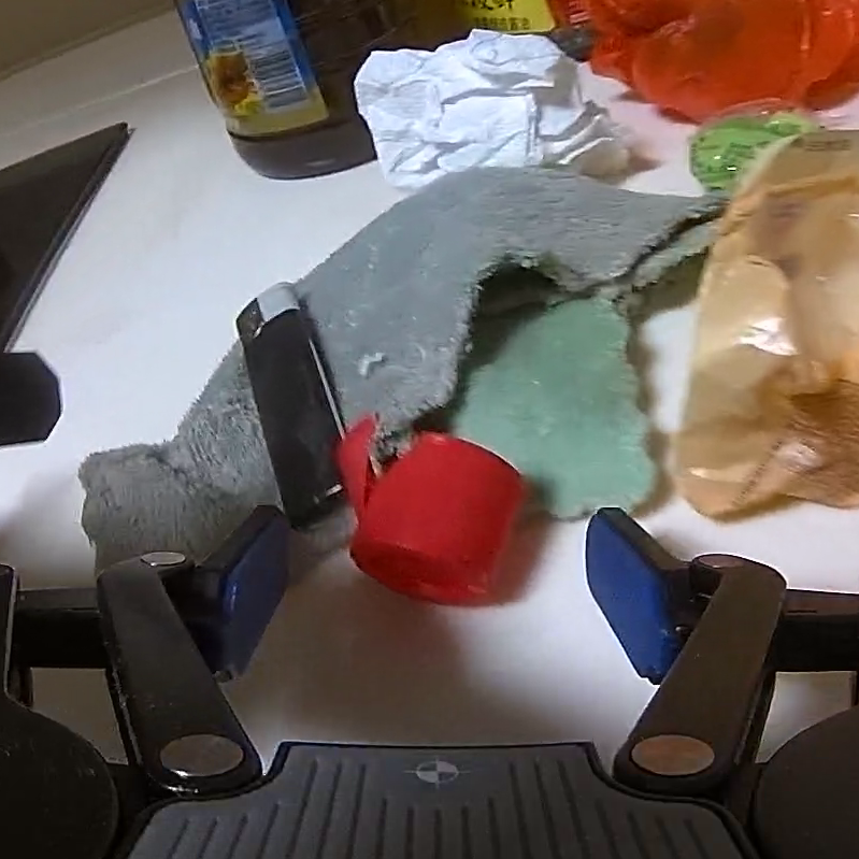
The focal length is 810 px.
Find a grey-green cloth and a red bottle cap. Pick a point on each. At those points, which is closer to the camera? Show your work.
Grey-green cloth: pixel (438, 274), depth ≈ 21.6 cm
Red bottle cap: pixel (431, 523), depth ≈ 12.9 cm
Compare the depths: 12.9 < 21.6
Answer: red bottle cap
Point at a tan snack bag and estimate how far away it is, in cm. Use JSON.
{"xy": [824, 318], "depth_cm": 14.6}
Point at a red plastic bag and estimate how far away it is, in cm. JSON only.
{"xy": [759, 38], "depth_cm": 28.8}
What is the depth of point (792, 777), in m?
0.05
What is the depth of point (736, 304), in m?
0.15
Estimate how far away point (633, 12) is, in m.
0.29
